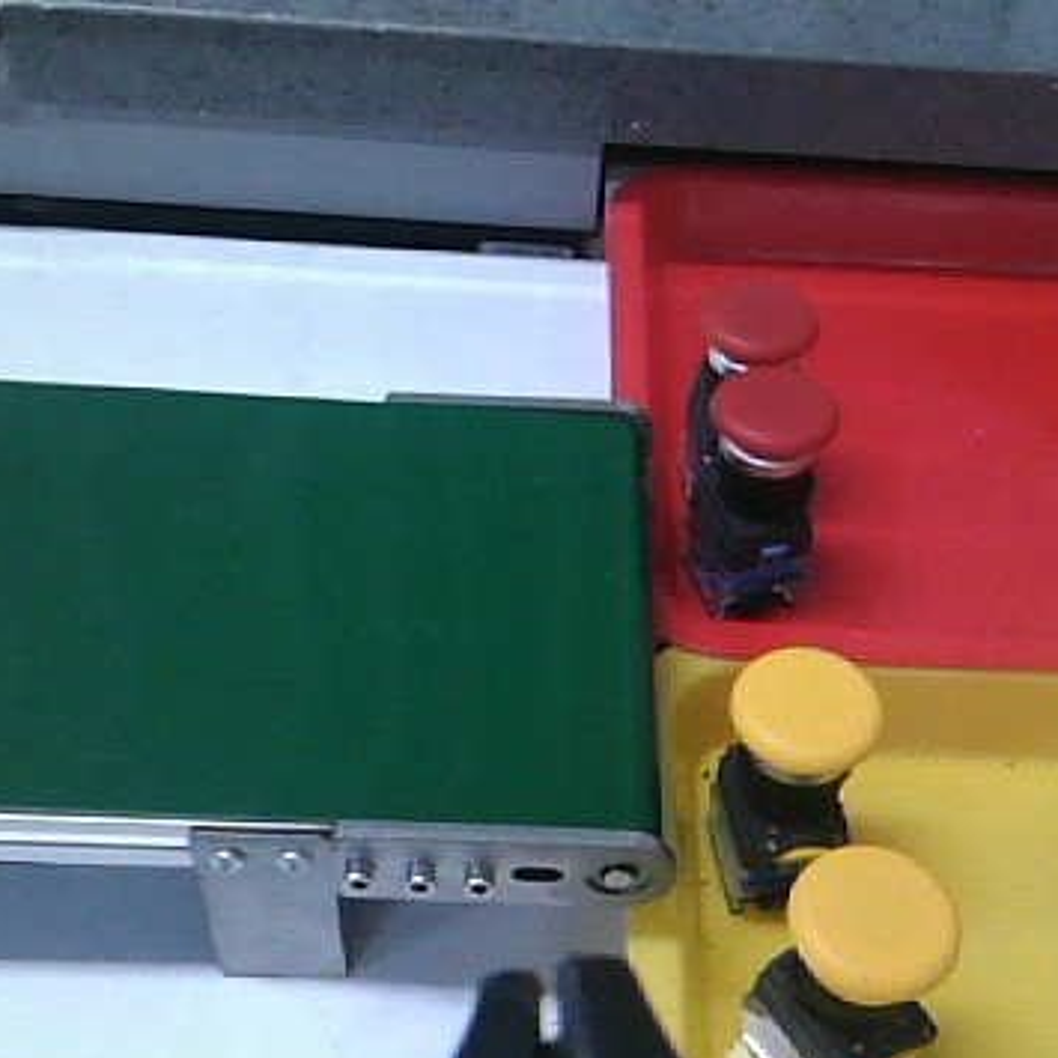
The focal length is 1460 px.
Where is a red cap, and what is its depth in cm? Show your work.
Pixel: (758, 326)
Opposite edges: (701, 323), (818, 323)
Span in the image = 818 - 701 = 117 px
Actual span ≈ 3.5 cm
Depth = focal length × actual span / span in the image = 1460 × 3.5 / 117 = 43.7 cm
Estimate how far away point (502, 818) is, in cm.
34.2
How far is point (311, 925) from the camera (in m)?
0.370
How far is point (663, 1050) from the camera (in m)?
0.097
